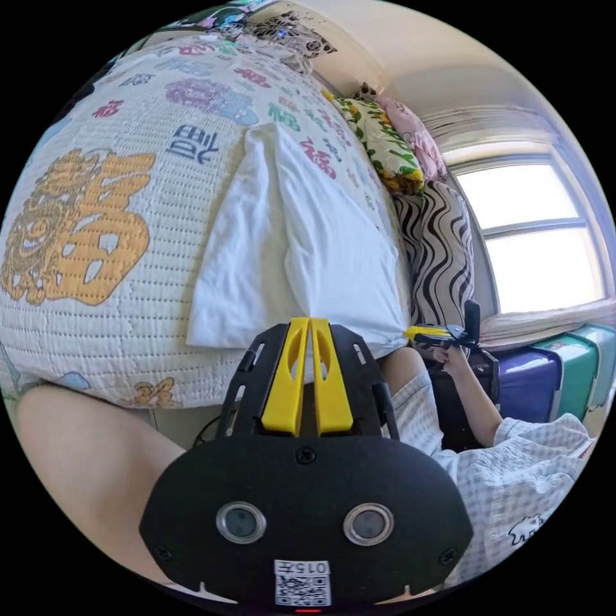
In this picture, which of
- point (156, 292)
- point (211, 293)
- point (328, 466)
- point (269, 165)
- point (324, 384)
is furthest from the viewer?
point (269, 165)

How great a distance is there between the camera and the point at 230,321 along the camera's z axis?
138 millimetres

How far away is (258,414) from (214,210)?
16.9 cm

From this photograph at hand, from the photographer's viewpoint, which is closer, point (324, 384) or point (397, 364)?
point (324, 384)

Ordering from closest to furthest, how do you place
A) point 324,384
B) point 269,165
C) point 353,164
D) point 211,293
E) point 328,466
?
point 328,466 < point 324,384 < point 211,293 < point 269,165 < point 353,164

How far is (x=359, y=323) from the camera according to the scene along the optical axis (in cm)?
29.0

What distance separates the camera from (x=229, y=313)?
13.8 centimetres

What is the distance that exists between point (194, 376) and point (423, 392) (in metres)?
0.457

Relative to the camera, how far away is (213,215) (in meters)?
0.135

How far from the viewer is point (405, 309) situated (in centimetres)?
55.4

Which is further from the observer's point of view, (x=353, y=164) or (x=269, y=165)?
(x=353, y=164)

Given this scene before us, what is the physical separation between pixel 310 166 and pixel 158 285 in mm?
284

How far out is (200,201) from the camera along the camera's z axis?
0.412 ft

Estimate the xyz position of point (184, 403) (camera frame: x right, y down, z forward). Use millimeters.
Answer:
(-101, 71, 112)

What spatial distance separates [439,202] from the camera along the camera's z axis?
0.635m

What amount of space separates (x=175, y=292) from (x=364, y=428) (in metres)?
0.140

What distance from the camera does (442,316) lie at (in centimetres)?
56.0

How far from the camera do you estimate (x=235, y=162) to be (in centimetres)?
15.2

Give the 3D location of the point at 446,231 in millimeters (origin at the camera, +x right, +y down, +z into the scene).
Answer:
(591, -358, 602)

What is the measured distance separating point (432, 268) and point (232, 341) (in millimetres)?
743

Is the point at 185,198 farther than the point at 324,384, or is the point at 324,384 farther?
the point at 185,198

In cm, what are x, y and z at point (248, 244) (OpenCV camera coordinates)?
(-5.9, -6.5, 15.7)

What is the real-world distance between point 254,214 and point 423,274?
27.63 inches
